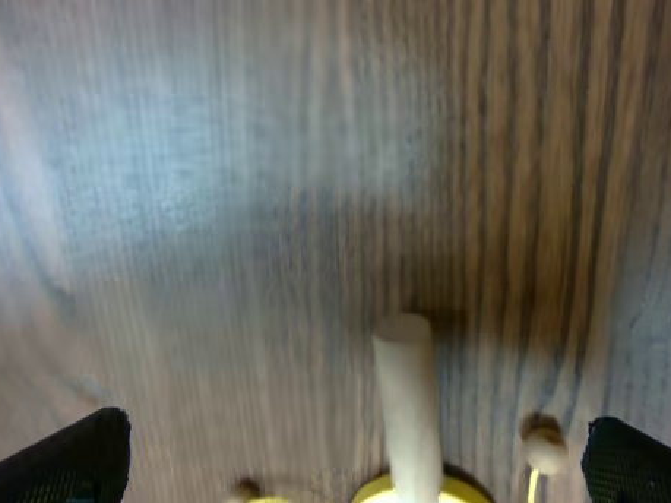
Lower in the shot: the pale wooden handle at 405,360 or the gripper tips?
The gripper tips

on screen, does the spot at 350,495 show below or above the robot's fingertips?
Below

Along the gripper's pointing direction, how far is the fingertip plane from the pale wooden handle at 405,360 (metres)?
Approx. 0.026 metres

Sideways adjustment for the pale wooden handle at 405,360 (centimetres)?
1.2 centimetres right

